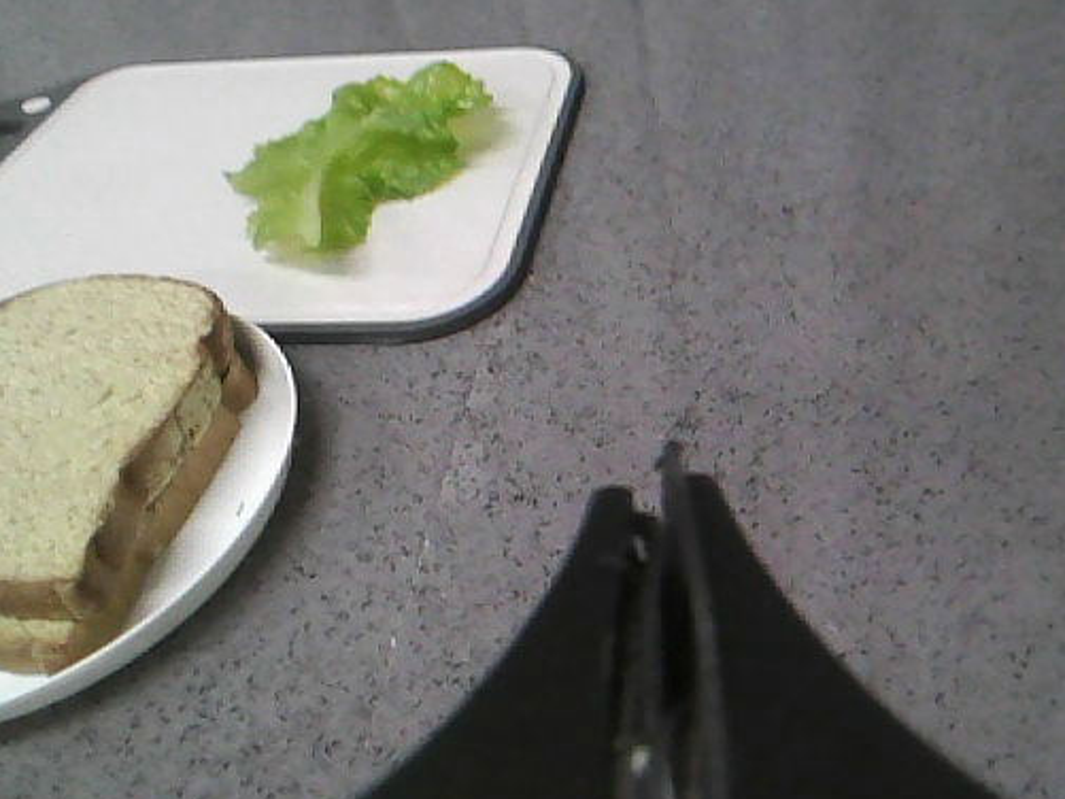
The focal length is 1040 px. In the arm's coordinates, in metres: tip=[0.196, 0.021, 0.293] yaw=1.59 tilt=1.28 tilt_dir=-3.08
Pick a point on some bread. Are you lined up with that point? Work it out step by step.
Bread: pixel (71, 432)
Spot straight below the gripper: below the image
Error right in the image ≈ -0.216 m
Error up in the image ≈ 0.176 m
Image right, in the arm's axes = (cos(yaw), sin(yaw)) = (cos(1.59), sin(1.59)) = (-0.019, 1.000)
Image up, in the arm's axes = (-sin(yaw), cos(yaw)) = (-1.000, -0.019)
Move = error right × image right + error up × image up = -0.216 × (-0.019, 1.000) + 0.176 × (-1.000, -0.019) = (-0.172, -0.219) m
New position = tip + move = (0.196, 0.021) + (-0.172, -0.219) = (0.024, -0.198) m
Length of the move = √((-0.172)² + (-0.219)²) = 0.278 m
Lined up (within 0.02 m)? 0.278 ≥ 0.02, so no
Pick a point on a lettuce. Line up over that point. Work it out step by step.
Lettuce: pixel (362, 160)
Spot straight below the gripper: below the image
Error right in the image ≈ -0.160 m
Error up in the image ≈ 0.363 m
Image right, in the arm's axes = (cos(yaw), sin(yaw)) = (cos(1.59), sin(1.59)) = (-0.019, 1.000)
Image up, in the arm's axes = (-sin(yaw), cos(yaw)) = (-1.000, -0.019)
Move = error right × image right + error up × image up = -0.160 × (-0.019, 1.000) + 0.363 × (-1.000, -0.019) = (-0.360, -0.167) m
New position = tip + move = (0.196, 0.021) + (-0.360, -0.167) = (-0.164, -0.146) m
Length of the move = √((-0.360)² + (-0.167)²) = 0.397 m
Lined up already (within 0.02 m)? 0.397 ≥ 0.02, so no
